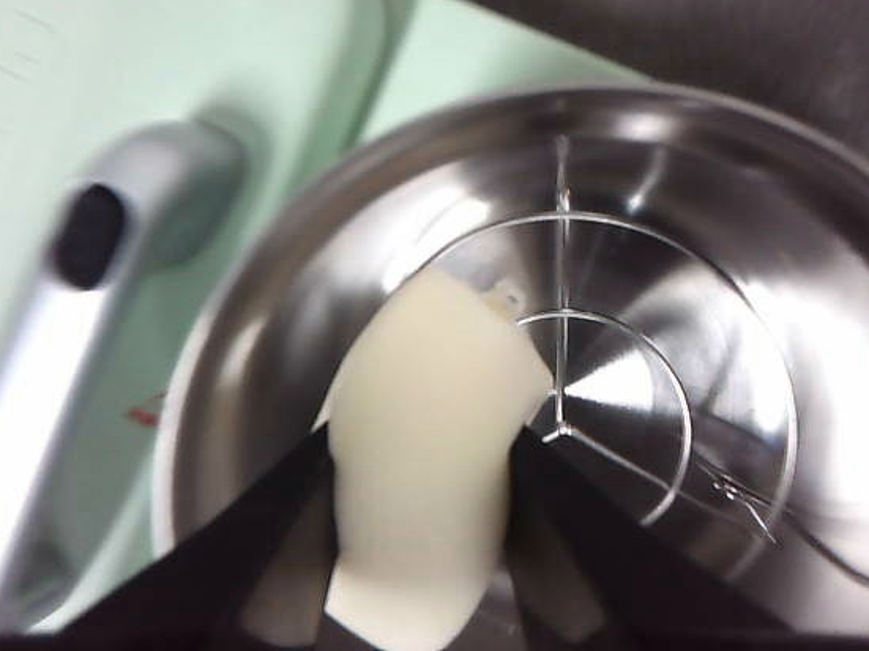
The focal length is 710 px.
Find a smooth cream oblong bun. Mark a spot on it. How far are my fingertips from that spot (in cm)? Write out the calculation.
Where the fingertips would meet: pixel (423, 441), depth ≈ 12.3 cm
Smooth cream oblong bun: pixel (439, 383), depth ≈ 10.1 cm
Ahead = object depth - fingertip depth = 10.1 - 12.3 = -2.2 cm
Right of the fingertips ≈ 0.2 cm
Down from the fingertips ≈ -1.3 cm
Straight-line distance = sqrt(ahead^2 + right^2 + down^2) = sqrt((-2.2)^2 + 0.2^2 + (-1.3)^2) = 2.6 cm
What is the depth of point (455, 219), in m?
0.168
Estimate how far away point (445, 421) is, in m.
0.099
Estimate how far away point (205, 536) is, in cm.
8.3
